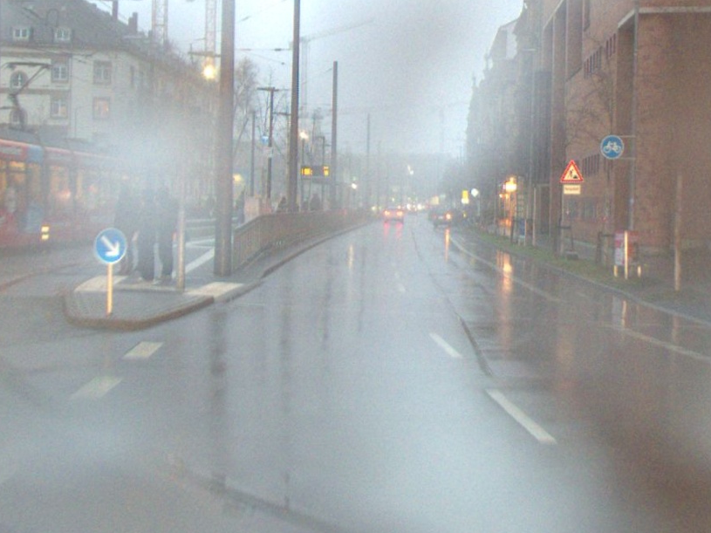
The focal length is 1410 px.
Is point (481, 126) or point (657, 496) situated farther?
point (481, 126)

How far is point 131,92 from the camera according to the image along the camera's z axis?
1754 cm

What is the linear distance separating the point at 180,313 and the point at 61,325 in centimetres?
146

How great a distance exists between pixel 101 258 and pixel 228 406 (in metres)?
2.35

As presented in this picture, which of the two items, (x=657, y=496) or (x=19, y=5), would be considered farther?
(x=19, y=5)

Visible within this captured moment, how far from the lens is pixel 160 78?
17.5 m

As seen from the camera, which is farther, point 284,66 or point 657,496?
point 284,66

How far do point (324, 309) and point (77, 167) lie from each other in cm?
353

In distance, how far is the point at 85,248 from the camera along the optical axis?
692 inches

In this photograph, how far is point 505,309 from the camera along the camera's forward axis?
162 ft

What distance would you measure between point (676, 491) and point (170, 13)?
11.2 m

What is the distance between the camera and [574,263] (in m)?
47.5

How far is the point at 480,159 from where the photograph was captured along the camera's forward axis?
49415mm

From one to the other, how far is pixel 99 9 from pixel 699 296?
56.9 ft

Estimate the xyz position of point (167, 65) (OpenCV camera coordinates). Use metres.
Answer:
(-2.35, -2.39, 17.59)

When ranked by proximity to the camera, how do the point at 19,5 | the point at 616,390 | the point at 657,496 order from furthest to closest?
the point at 616,390, the point at 19,5, the point at 657,496

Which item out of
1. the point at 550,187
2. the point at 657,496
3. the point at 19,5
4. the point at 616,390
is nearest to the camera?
the point at 657,496

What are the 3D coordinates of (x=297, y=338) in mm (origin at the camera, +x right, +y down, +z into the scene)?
(-729, 866, 17838)

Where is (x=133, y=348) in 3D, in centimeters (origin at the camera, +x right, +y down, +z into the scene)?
(-276, 97, 1764)

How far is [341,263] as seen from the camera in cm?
1785

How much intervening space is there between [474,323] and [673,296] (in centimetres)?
1932

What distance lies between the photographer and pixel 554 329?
49.3 metres

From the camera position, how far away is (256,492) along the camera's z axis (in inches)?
695
